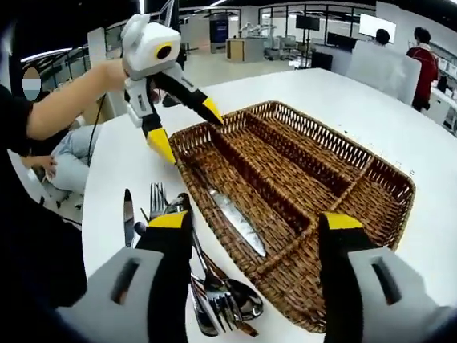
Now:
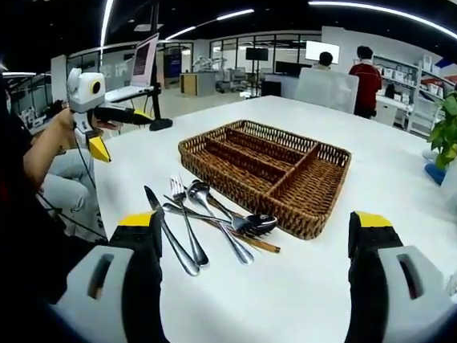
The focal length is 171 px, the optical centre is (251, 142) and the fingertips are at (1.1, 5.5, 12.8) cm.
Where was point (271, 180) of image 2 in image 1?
[287, 219]
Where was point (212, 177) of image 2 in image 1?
[196, 202]
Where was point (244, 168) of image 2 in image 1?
[253, 186]
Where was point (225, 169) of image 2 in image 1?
[226, 183]
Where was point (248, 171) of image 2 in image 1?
[259, 194]
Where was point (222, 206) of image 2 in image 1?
[200, 248]
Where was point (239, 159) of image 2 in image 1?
[247, 173]
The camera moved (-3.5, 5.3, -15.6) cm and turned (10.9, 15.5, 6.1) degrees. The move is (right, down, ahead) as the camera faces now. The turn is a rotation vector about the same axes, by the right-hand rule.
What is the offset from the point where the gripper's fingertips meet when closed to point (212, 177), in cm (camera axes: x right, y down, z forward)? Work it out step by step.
In image 1: (196, 202)
Lens distortion: small
Without the rotation = (196, 202) rotated by (-10.9, -15.5, -6.1) degrees = (140, 264)
Parallax in y = 264 - 177 = 87 px
Pixels from centre = 264 - 142 = 122 px
Depth = (focal length * move down - pixels from centre * move ahead) / parallax = (171 * 5.3 - 122 * (-15.6)) / 87 = (906.3 - (-1903.2)) / 87 = 2809.5 / 87 = 32.3 cm
Right of the camera: about -7.5 cm
Down from the camera: about 6.9 cm
From the fingertips = (right, down, depth) - fingertips = (-7.5, 6.9, 32.3) - (1.1, 5.5, 12.8) = (-8.6, 1.4, 19.5) cm
Would the fingertips close on that exact spot? no
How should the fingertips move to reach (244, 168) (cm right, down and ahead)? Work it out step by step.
In image 1: (253, 186)
Lens distortion: small
Without the rotation = (253, 186) rotated by (-10.9, -15.5, -6.1) degrees = (211, 227)
Parallax in y = 227 - 168 = 59 px
Pixels from centre = 227 - 142 = 85 px
Depth = (focal length * move down - pixels from centre * move ahead) / parallax = (171 * 5.3 - 85 * (-15.6)) / 59 = (906.3 - (-1326)) / 59 = 2232.3 / 59 = 37.8 cm
Right of the camera = (x - centre x) * depth / focal length = (244 - 251) * 37.8 / 171 = -1.5 cm
Down from the camera = (y - centre y) * depth / focal length = (168 - 142) * 37.8 / 171 = 5.7 cm
From the fingertips = (right, down, depth) - fingertips = (-1.5, 5.7, 37.8) - (1.1, 5.5, 12.8) = (-2.6, 0.2, 25.0) cm
Would the fingertips close on that exact spot? no
